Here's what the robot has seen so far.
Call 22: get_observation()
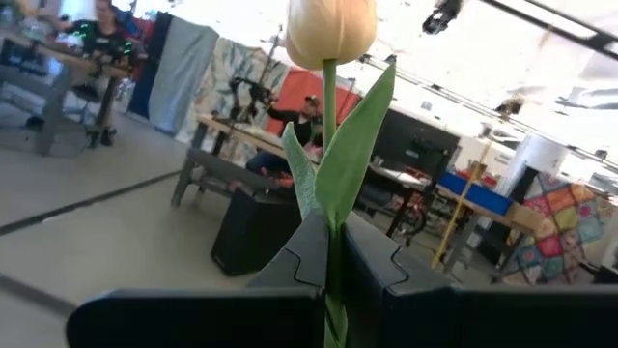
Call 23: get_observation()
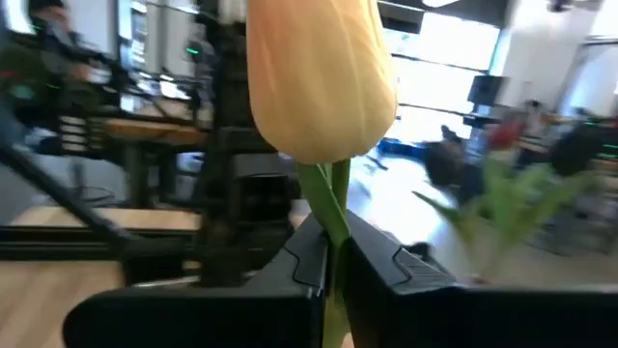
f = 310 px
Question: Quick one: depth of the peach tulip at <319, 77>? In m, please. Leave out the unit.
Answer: 0.08

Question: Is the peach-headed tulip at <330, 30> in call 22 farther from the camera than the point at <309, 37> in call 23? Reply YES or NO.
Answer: YES.

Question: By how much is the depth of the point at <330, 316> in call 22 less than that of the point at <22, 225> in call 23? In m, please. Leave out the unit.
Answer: 0.44

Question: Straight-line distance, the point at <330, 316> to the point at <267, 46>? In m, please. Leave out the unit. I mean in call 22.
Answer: 4.88

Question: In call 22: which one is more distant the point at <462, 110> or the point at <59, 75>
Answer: point at <462, 110>

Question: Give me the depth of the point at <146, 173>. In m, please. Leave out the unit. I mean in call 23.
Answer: 1.51

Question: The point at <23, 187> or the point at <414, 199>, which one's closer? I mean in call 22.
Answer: point at <23, 187>

